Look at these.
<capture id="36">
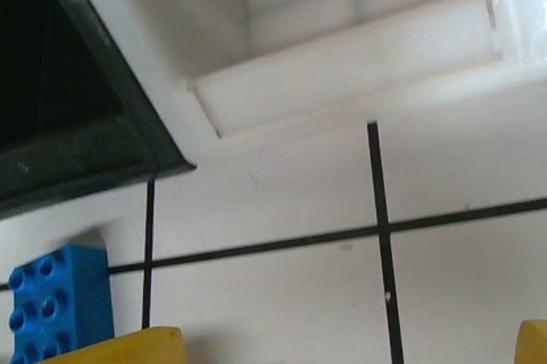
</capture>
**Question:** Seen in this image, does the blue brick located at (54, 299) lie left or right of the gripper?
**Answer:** left

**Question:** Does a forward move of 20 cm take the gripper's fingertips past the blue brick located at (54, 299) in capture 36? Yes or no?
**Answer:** yes

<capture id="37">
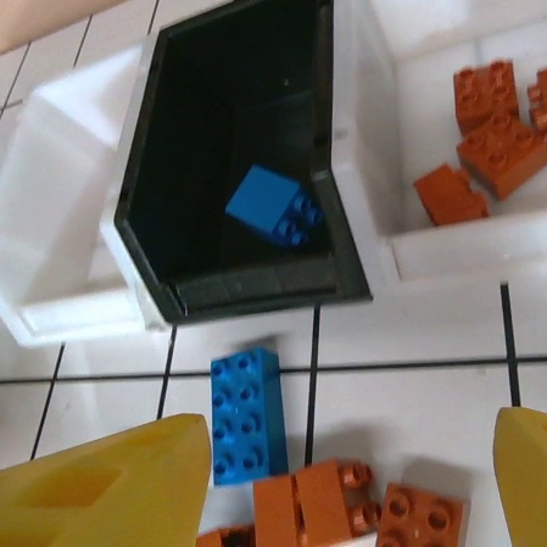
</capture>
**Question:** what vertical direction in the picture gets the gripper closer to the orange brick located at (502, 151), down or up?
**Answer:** up

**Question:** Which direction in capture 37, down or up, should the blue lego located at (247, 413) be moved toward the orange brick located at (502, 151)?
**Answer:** up

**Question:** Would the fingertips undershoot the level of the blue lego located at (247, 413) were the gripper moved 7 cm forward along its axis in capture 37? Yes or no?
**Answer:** yes

